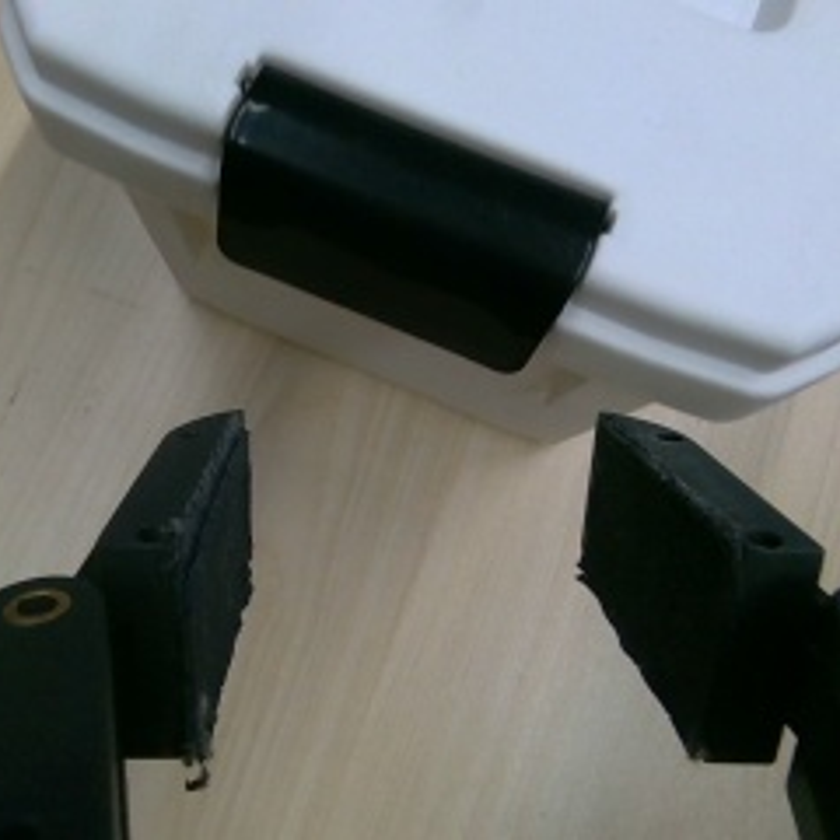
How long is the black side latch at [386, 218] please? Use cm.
6.6 cm.

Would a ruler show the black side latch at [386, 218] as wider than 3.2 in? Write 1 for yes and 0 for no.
0

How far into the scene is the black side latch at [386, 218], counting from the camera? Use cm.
13.5 cm.

